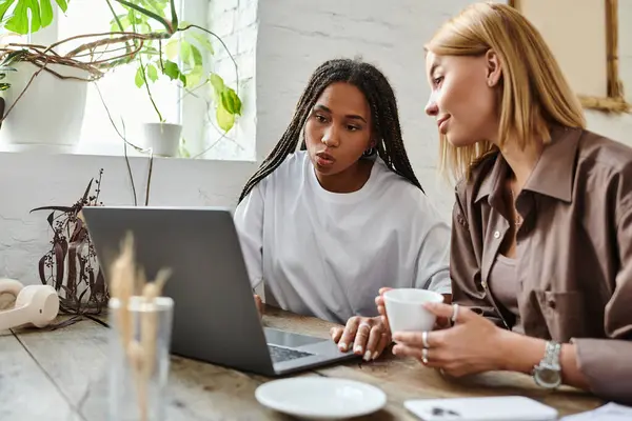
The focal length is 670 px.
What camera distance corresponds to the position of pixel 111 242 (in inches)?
39.9

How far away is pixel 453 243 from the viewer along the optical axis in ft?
4.66

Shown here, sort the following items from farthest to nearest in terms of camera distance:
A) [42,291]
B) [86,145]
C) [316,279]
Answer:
1. [86,145]
2. [316,279]
3. [42,291]

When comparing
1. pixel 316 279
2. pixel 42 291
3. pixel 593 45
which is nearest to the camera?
pixel 42 291

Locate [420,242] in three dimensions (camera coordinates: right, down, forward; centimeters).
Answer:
(25, 8, 158)

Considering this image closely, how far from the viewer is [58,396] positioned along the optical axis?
2.79 feet

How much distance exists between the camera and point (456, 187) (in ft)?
4.67

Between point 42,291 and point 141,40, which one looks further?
point 141,40

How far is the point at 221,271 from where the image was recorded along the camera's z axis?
0.88 metres

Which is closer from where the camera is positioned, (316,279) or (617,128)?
(316,279)

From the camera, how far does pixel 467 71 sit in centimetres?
123

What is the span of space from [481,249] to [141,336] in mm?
940

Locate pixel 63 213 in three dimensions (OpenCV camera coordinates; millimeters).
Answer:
(-583, 6, 1543)

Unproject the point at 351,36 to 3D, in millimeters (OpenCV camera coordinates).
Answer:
(107, -530, 2027)

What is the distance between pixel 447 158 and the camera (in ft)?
4.73

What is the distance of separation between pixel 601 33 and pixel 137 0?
1.71 meters

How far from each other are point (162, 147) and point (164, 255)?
0.96 m

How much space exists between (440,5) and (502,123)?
3.66 ft

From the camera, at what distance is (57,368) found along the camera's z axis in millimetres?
979

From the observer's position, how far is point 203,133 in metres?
2.09

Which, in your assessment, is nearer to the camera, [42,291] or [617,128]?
[42,291]

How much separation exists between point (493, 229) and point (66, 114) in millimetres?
1079

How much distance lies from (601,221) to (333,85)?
75 centimetres
